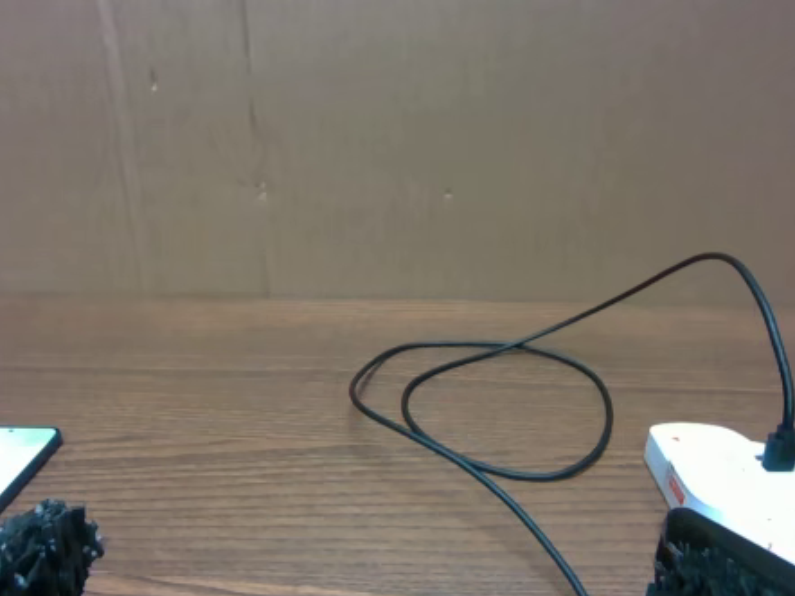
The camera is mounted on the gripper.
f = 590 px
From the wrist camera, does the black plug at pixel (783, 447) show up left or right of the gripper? Right
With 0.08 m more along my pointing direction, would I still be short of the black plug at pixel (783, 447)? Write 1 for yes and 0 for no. 1
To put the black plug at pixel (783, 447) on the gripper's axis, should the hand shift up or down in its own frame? Down
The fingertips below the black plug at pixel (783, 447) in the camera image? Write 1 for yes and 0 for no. 1
